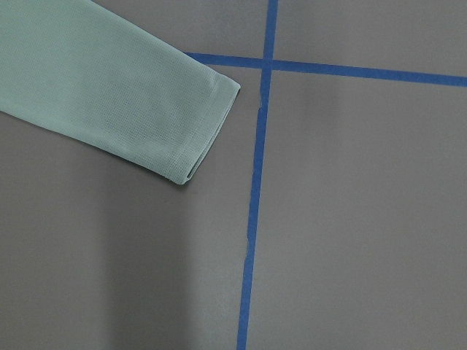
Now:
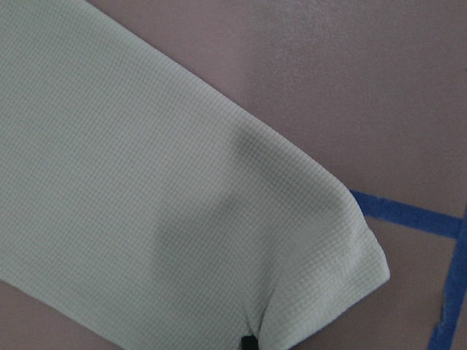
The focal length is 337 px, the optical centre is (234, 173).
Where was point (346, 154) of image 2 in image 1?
[207, 38]
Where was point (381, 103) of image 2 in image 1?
[219, 12]
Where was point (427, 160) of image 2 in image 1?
[244, 35]
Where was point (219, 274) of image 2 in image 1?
[159, 104]
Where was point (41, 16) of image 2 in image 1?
out of view
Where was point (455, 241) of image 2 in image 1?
[261, 69]
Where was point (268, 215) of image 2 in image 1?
[176, 72]
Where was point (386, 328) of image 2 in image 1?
[238, 114]
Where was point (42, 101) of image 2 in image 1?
[59, 37]
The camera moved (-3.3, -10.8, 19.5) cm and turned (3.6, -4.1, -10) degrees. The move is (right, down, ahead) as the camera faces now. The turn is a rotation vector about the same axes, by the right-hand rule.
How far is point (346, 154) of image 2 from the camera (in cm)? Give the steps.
Same point in image 1: (207, 38)
Lens distortion: small
Corrected for the turn = (207, 38) rotated by (-3.6, 4.1, 10) degrees = (253, 62)
Shift in x = 253 - 346 = -93 px
Pixels from centre = 253 - 234 = 19 px
Depth = (focal length * move right - pixels from centre * move ahead) / shift = (337 * (-3.3) - 19 * 19.5) / (-93) = (-1112.1 - 370.5) / (-93) = -1482.6 / (-93) = 15.9 cm
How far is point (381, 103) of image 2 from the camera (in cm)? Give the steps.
Same point in image 1: (219, 12)
Lens distortion: small
Corrected for the turn = (219, 12) rotated by (-3.6, 4.1, 10) degrees = (269, 39)
Shift in x = 269 - 381 = -112 px
Pixels from centre = 269 - 234 = 35 px
Depth = (focal length * move right - pixels from centre * move ahead) / shift = (337 * (-3.3) - 35 * 19.5) / (-112) = (-1112.1 - 682.5) / (-112) = -1794.6 / (-112) = 16.0 cm
